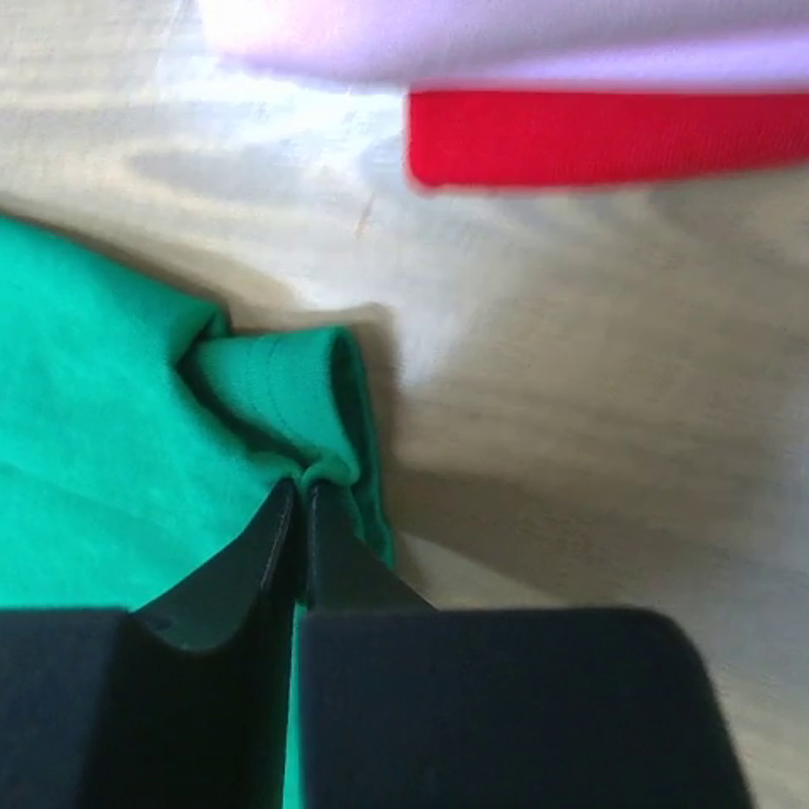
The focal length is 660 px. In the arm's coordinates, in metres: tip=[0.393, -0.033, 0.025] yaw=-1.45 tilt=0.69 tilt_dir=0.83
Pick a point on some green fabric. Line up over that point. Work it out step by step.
Green fabric: pixel (27, 425)
Spot straight below the gripper: (317, 482)
Gap right in the picture ~ -0.094 m
Gap up in the picture ~ -0.001 m
Picture right, in the arm's axes = (cos(yaw), sin(yaw)) = (cos(-1.45), sin(-1.45)) = (0.121, -0.993)
Picture up, in the arm's axes = (-sin(yaw), cos(yaw)) = (0.993, 0.121)
Move = gap right * picture right + gap up * picture up = -0.094 * (0.121, -0.993) + (-0.001) * (0.993, 0.121) = (-0.012, 0.093) m
Goal = tip + move = (0.393, -0.033) + (-0.012, 0.093) = (0.381, 0.060) m
Distance to move = sqrt((-0.012)**2 + 0.093**2) = 0.094 m
Lined up before the move (within 0.02 m)? 0.094 >= 0.02, so no
